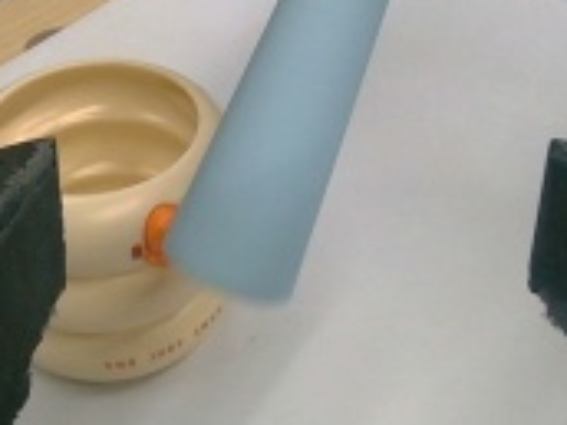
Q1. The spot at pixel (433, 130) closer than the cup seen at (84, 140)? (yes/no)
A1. No

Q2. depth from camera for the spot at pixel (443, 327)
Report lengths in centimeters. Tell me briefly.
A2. The depth at the spot at pixel (443, 327) is 32.8cm.

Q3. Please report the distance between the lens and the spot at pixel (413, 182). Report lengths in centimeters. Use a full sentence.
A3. From where the picture was taken, the spot at pixel (413, 182) is about 39.3cm away.

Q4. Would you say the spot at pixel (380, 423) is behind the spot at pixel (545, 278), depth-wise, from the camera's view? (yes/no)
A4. Yes

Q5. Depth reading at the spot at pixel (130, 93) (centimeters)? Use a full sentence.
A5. The z-distance from the camera to the spot at pixel (130, 93) is 28.8cm.

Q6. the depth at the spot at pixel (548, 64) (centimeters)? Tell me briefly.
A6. The spot at pixel (548, 64) is at a depth of 48.3cm.

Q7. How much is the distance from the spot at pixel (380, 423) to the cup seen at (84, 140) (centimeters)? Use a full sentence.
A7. The vector from the spot at pixel (380, 423) to the cup seen at (84, 140) has a length of 16.6cm.

